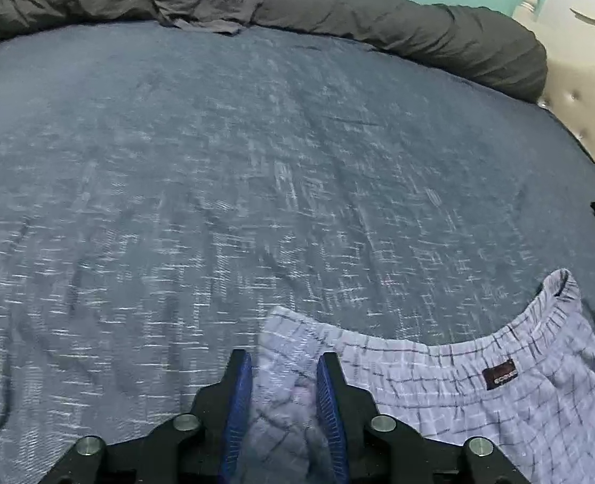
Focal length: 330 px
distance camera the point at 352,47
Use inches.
Roughly 24.5 in from the viewpoint.
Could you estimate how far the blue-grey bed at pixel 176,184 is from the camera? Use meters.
Somewhere near 0.204 m.
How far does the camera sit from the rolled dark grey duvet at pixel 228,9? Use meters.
0.513 m.
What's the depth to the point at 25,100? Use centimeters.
It's 24.3 cm away.
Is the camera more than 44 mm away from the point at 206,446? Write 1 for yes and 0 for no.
1
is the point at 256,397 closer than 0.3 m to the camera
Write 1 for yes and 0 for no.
1
